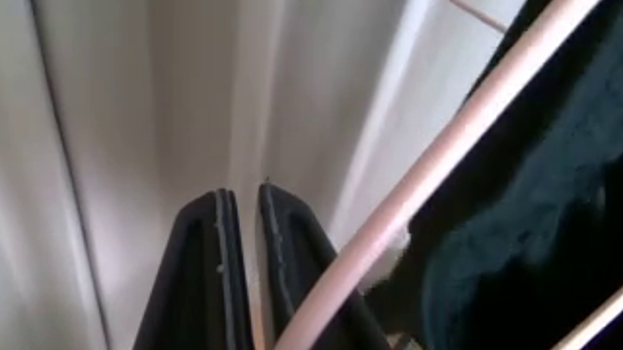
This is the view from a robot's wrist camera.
dist the spot at pixel (429, 80) to the spot at pixel (240, 78) in cm? Roughly is fine. Just the number. 31
How far from the camera would you say the spot at pixel (240, 78) is in cm? Roughly is fine. Just the number. 83
Distance of the spot at pixel (139, 175) from the lens in cm? Roughly is fine. Just the number. 93
What's the distance from my viewpoint to the spot at pixel (182, 14) in cm? Roughly is fine. Just the number. 78
